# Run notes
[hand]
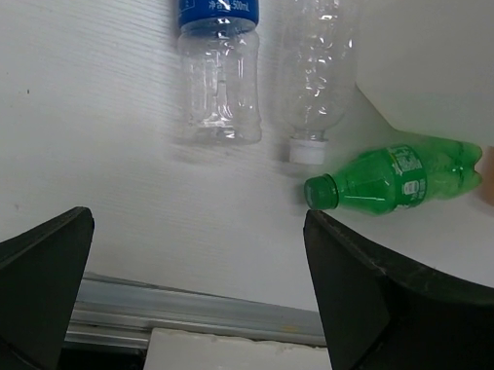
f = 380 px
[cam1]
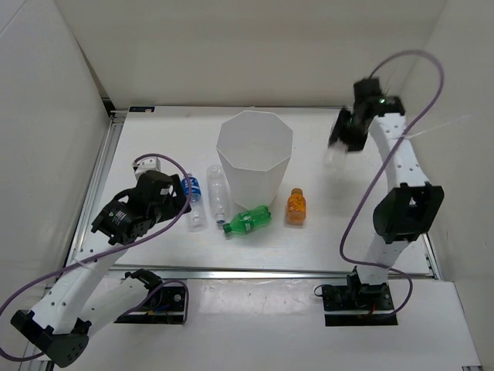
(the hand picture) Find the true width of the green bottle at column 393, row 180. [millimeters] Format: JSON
{"result_mm": 54}
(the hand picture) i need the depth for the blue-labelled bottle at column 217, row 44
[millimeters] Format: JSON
{"result_mm": 309}
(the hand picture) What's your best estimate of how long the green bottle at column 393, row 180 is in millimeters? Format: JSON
{"result_mm": 168}
